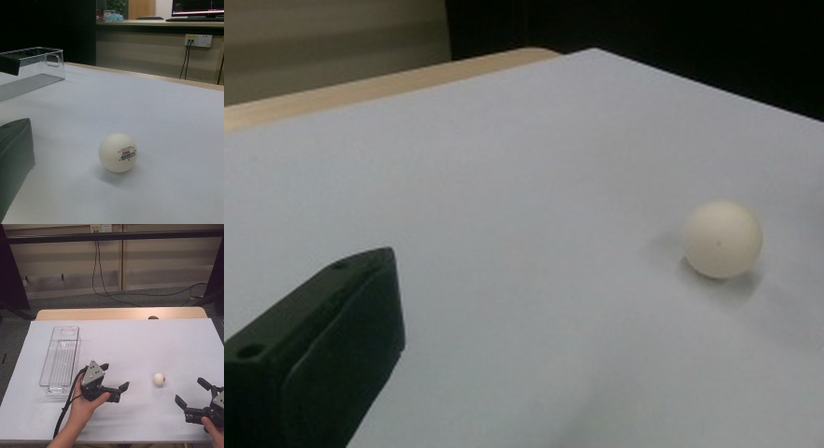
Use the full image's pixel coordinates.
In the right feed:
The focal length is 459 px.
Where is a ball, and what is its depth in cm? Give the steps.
Location: (722, 236)
Edges: (684, 239), (761, 239)
Size in pixels = 761 - 684 = 77 px
Real size ≈ 3.7 cm
Distance from the camera = focal length · real size / size in pixels = 459 · 3.7 / 77 = 22.1 cm
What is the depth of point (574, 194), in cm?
29.7
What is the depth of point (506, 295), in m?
0.219
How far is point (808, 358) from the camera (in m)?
0.206
